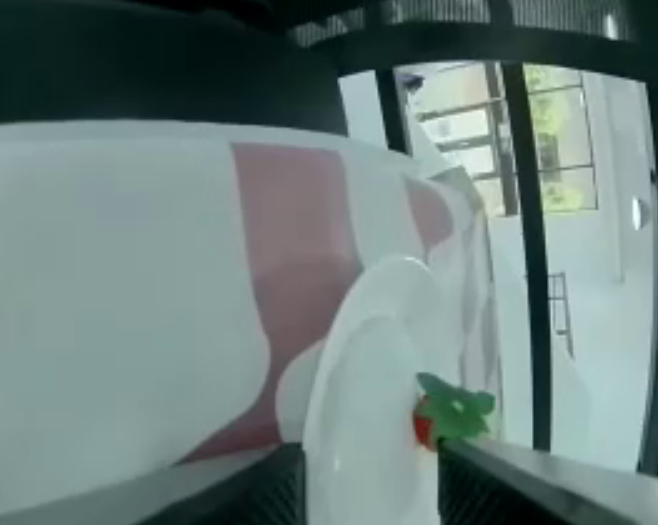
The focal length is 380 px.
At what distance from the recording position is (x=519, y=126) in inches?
18.50

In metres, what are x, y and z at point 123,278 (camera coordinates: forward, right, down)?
(0.077, -0.044, 0.003)

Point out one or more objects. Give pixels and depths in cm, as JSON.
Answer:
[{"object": "plate", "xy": [361, 468], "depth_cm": 14.4}]

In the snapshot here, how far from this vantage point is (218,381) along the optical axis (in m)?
0.097

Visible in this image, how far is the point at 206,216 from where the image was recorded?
9.7 centimetres

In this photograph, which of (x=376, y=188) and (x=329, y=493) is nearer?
(x=329, y=493)

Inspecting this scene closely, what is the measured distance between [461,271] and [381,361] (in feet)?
0.564

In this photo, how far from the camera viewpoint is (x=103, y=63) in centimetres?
7.5

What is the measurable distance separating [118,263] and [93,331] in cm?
1.5

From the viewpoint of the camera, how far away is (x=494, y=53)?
28.4cm

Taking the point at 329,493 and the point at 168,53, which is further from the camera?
the point at 329,493

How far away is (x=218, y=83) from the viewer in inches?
4.16

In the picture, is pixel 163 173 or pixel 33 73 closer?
pixel 33 73

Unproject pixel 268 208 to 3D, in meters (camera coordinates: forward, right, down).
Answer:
(0.118, -0.019, -0.017)

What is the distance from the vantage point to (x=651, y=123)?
0.362 m

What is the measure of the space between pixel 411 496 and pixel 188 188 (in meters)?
0.180

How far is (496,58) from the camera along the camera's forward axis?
11.19 inches

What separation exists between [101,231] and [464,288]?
292 millimetres
